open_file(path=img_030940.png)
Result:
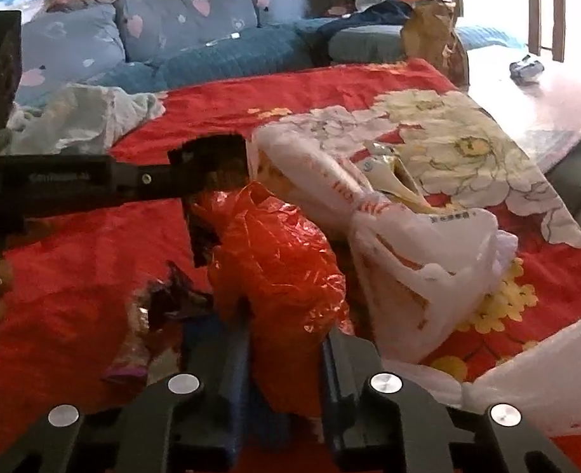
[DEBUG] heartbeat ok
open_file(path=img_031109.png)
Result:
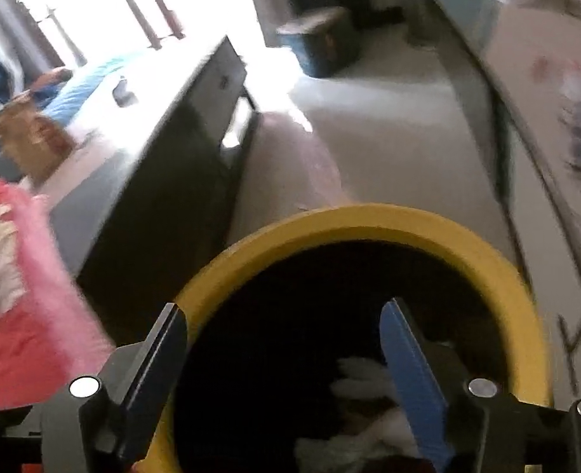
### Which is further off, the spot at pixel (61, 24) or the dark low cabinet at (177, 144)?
spot at pixel (61, 24)

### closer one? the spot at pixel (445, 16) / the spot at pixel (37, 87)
spot at pixel (445, 16)

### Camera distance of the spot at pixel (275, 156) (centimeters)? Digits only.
136.9

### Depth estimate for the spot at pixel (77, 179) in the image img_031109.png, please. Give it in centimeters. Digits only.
85.7

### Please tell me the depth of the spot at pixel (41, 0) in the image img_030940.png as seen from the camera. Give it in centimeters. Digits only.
195.6

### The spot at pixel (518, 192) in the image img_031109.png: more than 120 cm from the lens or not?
No.

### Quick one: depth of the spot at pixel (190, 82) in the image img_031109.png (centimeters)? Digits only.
104.0

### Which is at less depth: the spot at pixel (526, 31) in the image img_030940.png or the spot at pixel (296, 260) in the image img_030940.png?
spot at pixel (296, 260) in the image img_030940.png

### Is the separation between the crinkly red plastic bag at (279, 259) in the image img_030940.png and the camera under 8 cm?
No.

